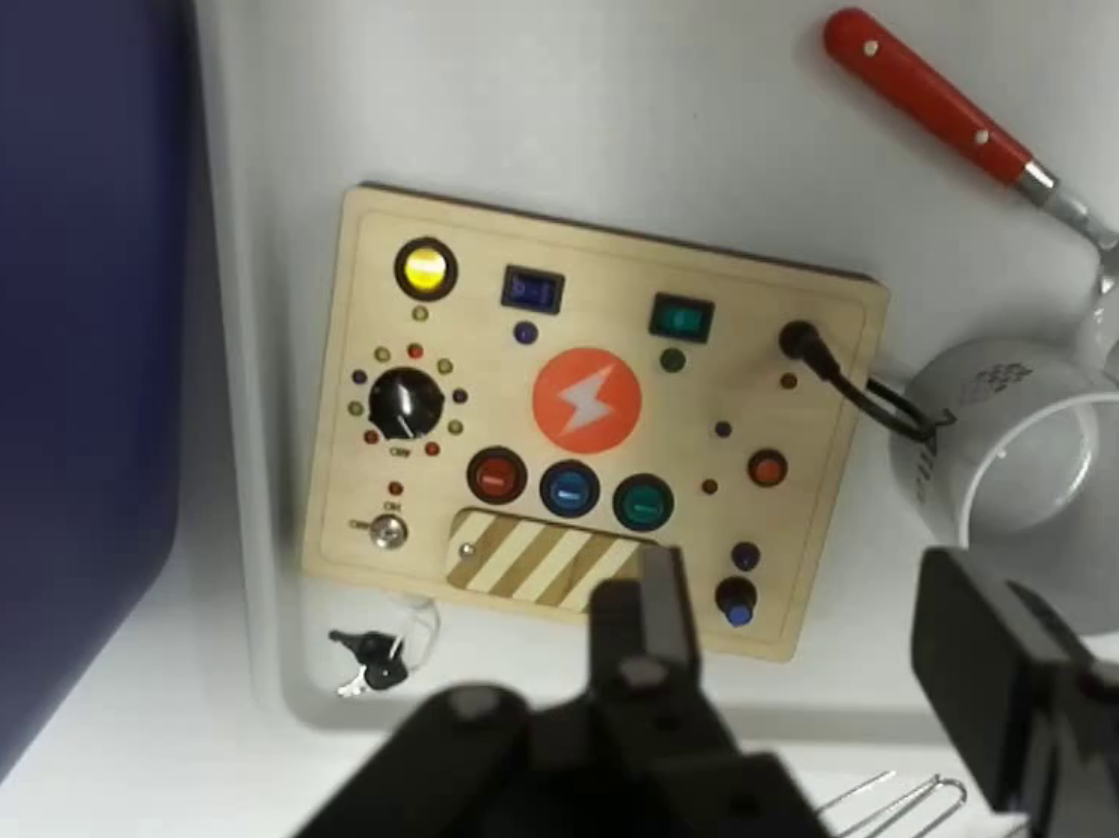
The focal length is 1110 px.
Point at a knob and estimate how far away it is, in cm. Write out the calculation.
Pixel: (406, 403)
Edge pixels: (368, 403), (444, 403)
Size in the image = 444 - 368 = 76 px
Real size ≈ 2.7 cm
Distance from the camera = focal length * real size / size in the image = 1110 * 2.7 / 76 = 39.4 cm
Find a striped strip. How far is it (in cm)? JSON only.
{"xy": [537, 559], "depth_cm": 41.8}
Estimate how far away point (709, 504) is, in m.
0.412
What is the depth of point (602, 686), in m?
0.127
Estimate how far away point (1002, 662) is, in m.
0.142
